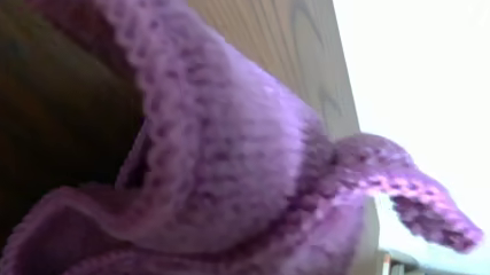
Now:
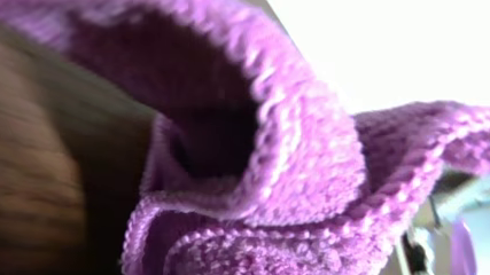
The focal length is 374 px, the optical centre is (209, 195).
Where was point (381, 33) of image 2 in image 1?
[429, 119]
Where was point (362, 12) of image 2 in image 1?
[419, 94]
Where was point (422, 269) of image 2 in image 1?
out of view
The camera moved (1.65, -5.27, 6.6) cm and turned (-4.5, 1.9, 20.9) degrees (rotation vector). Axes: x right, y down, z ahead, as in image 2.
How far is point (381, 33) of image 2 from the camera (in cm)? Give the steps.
Same point in image 1: (429, 119)
Lens distortion: small
With the camera's turn undone = (429, 119) rotated by (4.5, -1.9, -20.9) degrees = (372, 17)
Disparity in y = 17 - 33 = -16 px
Pixels from centre = 17 - 195 = -178 px
Depth = (focal length * move down - pixels from centre * move ahead) / disparity = (374 * (-5.27) - (-178) * 6.6) / (-16) = (-1970.98 - (-1174.8)) / (-16) = -796.18 / (-16) = 49.8 cm
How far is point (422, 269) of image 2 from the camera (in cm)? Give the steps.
Same point in image 1: out of view, so can't triangulate
Depth: about 125.8 cm
